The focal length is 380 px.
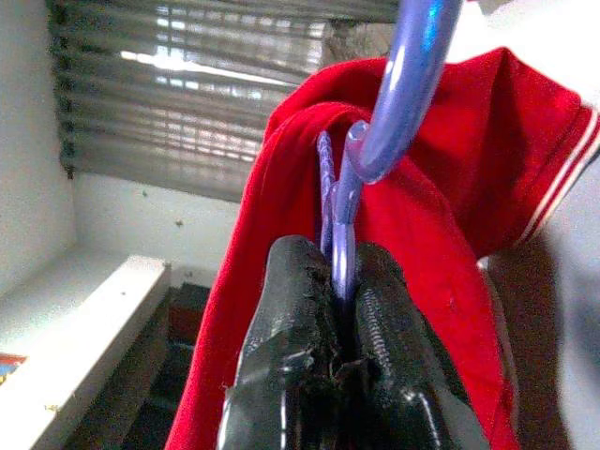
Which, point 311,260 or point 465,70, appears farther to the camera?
point 465,70

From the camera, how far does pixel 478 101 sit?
0.223 meters

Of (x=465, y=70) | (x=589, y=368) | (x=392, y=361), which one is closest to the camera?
(x=392, y=361)

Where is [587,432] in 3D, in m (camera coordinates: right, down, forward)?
(0.131, 0.095, 0.170)

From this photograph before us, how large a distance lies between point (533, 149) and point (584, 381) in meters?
0.133

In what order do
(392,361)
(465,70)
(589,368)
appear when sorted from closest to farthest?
1. (392,361)
2. (589,368)
3. (465,70)

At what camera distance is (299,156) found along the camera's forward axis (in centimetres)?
13.3

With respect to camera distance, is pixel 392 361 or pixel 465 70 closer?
pixel 392 361

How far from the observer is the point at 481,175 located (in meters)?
0.243

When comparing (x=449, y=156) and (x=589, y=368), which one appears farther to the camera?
(x=449, y=156)

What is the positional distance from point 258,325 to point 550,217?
8.91 inches

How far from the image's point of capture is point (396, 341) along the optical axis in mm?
61

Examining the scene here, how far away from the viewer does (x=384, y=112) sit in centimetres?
5.3

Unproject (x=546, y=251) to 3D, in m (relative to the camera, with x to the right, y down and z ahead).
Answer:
(0.147, 0.017, 0.222)

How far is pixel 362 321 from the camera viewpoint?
0.066 m

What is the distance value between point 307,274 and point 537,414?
0.207 meters

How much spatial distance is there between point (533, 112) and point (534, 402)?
169 mm

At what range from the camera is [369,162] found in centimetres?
5.9

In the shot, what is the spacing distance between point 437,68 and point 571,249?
0.664 feet

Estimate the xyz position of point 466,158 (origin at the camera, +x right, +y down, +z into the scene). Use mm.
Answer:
(103, -40, 230)

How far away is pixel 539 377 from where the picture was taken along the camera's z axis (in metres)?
0.207

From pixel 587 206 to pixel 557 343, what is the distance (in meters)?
0.074

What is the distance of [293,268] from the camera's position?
0.072m
